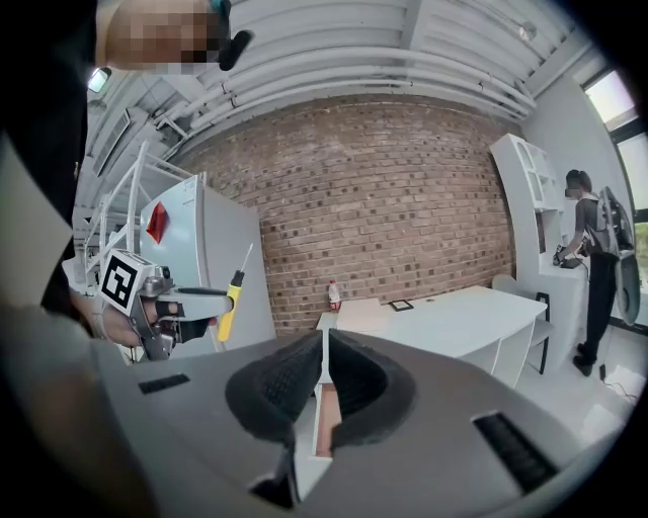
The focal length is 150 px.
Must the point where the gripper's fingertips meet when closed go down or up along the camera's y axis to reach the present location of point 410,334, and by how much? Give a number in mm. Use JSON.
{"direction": "down", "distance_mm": 277}

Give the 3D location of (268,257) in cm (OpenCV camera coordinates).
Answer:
(-39.1, -2.4, 109.9)

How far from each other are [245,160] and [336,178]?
0.810 meters

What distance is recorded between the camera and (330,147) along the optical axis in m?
1.009

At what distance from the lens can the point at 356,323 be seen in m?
0.707

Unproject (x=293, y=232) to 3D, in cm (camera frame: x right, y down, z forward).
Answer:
(-20.3, -20.5, 107.0)

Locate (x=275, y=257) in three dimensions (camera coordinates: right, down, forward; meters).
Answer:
(-0.334, -0.024, 1.093)

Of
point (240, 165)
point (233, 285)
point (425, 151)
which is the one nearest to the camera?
point (233, 285)

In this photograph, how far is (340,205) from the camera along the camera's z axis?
3.357ft

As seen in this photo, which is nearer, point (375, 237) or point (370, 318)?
point (370, 318)

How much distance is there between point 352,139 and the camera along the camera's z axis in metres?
0.986

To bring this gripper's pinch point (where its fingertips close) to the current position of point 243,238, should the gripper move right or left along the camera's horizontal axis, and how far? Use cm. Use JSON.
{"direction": "left", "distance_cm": 43.8}

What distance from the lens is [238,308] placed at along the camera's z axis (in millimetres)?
678

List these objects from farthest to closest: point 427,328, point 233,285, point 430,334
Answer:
1. point 427,328
2. point 430,334
3. point 233,285

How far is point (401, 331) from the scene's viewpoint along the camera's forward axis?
63.3cm

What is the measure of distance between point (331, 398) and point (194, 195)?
1.035 meters

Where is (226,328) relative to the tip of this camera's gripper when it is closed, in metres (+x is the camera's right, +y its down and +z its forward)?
(-0.147, 0.057, 0.105)

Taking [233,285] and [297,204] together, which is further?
[297,204]

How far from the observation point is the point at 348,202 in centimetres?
101.5

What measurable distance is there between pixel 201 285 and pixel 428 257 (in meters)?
1.312

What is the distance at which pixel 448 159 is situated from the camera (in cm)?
89.8

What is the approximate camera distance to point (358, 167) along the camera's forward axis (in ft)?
3.260

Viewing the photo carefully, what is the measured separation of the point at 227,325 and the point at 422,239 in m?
1.179

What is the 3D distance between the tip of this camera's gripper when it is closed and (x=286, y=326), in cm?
112.9

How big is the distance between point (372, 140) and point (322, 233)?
842 mm

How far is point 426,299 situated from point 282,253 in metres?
1.071
